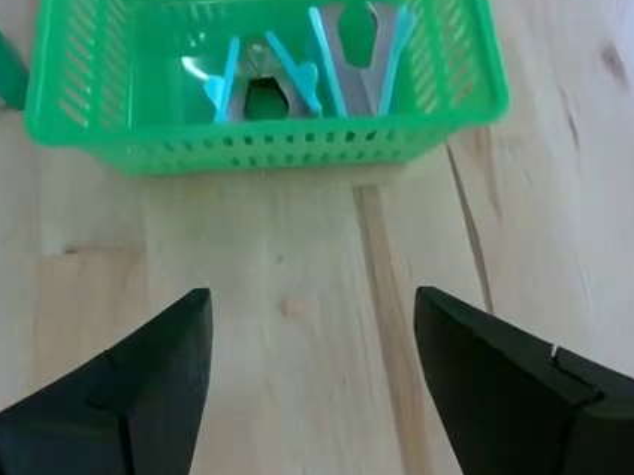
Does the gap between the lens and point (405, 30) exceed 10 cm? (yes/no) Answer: Yes.
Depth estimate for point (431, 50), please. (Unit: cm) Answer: 19 cm.
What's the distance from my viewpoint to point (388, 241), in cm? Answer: 20 cm.
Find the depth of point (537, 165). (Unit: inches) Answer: 8 in.
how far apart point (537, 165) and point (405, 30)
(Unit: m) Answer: 0.08 m.
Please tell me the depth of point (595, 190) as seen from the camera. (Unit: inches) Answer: 8 in.
